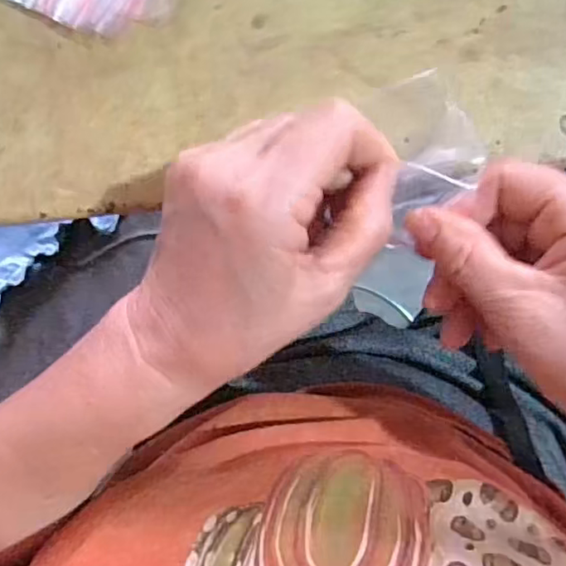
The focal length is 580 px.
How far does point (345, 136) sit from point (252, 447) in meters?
0.176

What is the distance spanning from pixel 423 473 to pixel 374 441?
38 mm

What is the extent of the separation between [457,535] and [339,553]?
59 millimetres

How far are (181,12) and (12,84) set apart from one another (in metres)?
0.087

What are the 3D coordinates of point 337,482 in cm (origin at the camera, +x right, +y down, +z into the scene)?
(2.7, 9.6, 27.7)

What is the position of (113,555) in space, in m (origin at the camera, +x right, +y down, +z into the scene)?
(-0.070, 0.114, 0.245)

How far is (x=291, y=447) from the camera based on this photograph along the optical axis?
30.4 centimetres

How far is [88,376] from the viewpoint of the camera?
241mm

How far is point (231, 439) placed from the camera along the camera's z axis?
0.318 meters

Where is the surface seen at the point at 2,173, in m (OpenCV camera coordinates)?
(-0.133, -0.052, 0.286)

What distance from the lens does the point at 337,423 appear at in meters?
0.333

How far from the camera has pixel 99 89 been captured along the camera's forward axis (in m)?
0.277

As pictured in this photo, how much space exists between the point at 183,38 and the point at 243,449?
20.4 cm

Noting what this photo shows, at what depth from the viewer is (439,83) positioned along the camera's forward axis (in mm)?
266

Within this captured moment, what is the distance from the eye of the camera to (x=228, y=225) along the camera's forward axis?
193 mm

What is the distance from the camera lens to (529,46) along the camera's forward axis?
0.862ft

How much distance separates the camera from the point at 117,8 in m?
0.271
